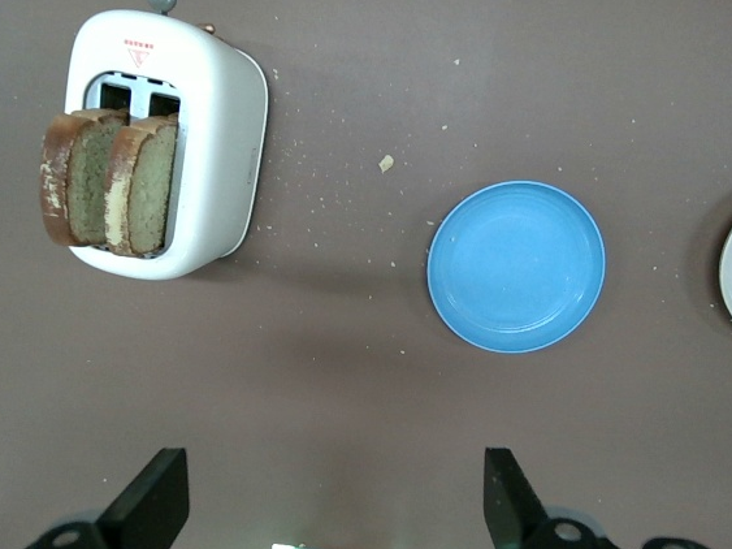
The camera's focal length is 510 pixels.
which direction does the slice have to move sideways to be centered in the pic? Right.
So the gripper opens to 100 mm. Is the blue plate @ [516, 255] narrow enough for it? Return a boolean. False
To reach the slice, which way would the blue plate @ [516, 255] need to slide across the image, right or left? Left.
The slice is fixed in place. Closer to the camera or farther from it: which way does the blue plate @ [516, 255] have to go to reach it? Closer.
